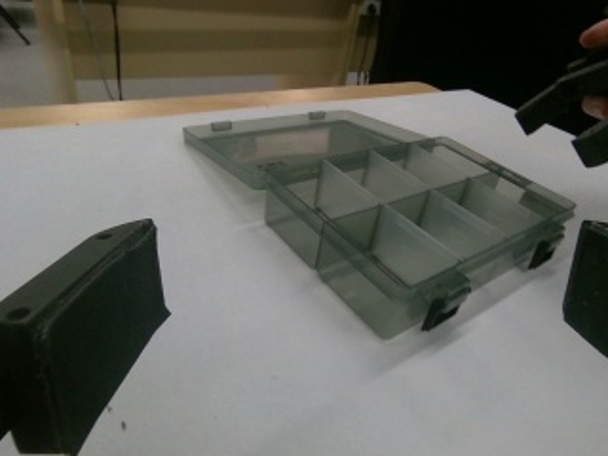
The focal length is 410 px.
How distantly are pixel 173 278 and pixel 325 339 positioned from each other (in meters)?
0.09

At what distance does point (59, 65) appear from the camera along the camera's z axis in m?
1.38

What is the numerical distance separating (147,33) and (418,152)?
4.459 feet

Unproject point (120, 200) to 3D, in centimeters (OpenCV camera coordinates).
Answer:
(-12.9, -1.9, 29.4)

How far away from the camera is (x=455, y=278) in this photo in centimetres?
21.9

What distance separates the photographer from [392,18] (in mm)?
1425

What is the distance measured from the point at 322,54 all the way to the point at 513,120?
4.384 ft

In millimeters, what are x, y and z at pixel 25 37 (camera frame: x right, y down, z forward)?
(-1772, -1218, 2657)

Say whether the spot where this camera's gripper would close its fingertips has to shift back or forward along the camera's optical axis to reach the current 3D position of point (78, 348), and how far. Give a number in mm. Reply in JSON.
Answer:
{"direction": "back", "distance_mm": 48}

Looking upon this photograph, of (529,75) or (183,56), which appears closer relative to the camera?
(529,75)

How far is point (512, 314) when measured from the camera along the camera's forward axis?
256mm

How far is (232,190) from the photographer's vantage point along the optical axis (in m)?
0.32

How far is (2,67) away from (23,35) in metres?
0.54

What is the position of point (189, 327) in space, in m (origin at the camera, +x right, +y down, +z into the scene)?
(-0.059, 0.051, 0.213)

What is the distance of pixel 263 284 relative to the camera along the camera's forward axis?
0.25 meters

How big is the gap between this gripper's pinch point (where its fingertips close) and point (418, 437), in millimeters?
117

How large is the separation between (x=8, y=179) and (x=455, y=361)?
0.32m

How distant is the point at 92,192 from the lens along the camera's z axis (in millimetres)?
296

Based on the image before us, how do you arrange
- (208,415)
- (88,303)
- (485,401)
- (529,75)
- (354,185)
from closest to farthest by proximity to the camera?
(88,303), (208,415), (485,401), (354,185), (529,75)

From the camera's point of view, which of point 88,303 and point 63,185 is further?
point 63,185

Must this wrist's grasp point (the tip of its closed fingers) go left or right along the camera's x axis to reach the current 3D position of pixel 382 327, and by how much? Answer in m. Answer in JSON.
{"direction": "right", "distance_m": 0.028}

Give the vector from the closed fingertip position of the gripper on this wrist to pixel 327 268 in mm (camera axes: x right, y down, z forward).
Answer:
(0, 18, 134)

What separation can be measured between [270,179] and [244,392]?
13.4 centimetres

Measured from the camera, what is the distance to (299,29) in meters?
1.64

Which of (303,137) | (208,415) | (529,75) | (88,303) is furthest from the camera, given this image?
(529,75)

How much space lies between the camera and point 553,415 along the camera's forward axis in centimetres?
20.1

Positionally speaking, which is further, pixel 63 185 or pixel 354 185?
pixel 63 185
